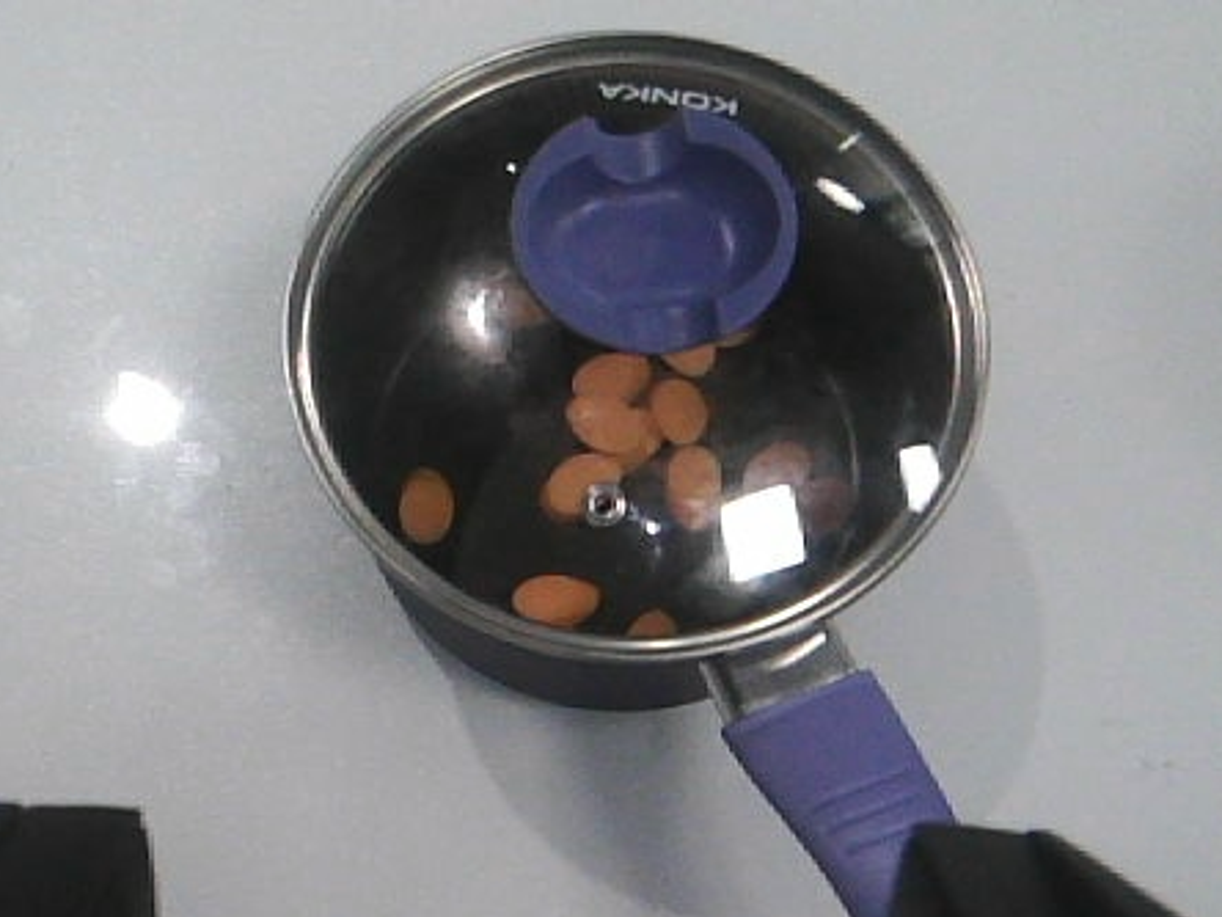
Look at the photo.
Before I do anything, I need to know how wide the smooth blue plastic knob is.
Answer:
It's about 5.9 cm across.
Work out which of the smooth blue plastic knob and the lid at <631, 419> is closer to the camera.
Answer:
The smooth blue plastic knob is nearer.
